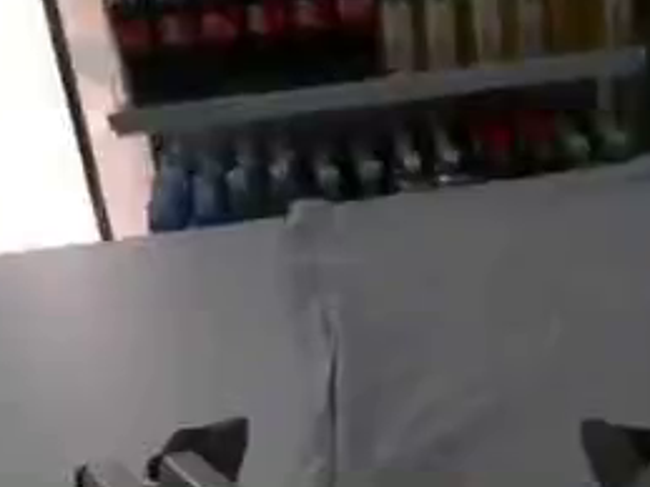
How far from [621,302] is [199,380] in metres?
0.23

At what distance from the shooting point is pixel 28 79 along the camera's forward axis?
2014mm

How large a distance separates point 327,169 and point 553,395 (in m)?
1.07

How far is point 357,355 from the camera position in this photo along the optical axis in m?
0.45

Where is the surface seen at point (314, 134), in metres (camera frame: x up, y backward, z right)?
(0.210, -1.595, -0.017)

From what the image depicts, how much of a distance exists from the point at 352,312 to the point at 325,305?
0.067ft

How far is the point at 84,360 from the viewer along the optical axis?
48.2cm

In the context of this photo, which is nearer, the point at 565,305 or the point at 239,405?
the point at 239,405

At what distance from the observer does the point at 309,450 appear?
376 millimetres

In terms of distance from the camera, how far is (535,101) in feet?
5.04

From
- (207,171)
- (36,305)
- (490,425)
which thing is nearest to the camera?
(490,425)

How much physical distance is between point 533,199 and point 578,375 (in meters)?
0.24

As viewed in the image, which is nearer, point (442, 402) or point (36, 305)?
point (442, 402)

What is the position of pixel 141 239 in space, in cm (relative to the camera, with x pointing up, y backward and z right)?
(0.3, -64.7, -14.0)

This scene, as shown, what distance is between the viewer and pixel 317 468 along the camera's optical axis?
36.4 centimetres

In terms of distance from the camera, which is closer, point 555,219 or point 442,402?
point 442,402

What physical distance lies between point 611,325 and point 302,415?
6.75 inches

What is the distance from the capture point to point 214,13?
132.0cm

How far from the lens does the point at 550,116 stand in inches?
59.02

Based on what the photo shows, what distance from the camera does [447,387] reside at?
40.3 centimetres

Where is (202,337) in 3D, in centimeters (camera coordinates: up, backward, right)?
(-5.5, -48.7, -7.1)

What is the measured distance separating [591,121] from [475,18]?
0.32 meters

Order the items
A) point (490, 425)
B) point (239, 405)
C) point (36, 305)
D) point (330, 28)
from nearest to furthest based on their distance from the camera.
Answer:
1. point (490, 425)
2. point (239, 405)
3. point (36, 305)
4. point (330, 28)
